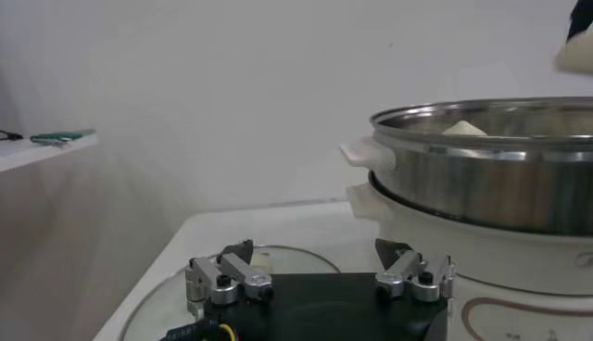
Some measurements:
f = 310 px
the surface at (149, 313) distance from viewpoint - 0.393 m
the surface at (467, 138) distance from viewpoint - 0.232 m
the surface at (542, 240) distance from viewpoint - 0.220 m
the surface at (516, 266) distance from viewpoint - 0.239 m
the surface at (416, 194) distance from viewpoint - 0.279 m
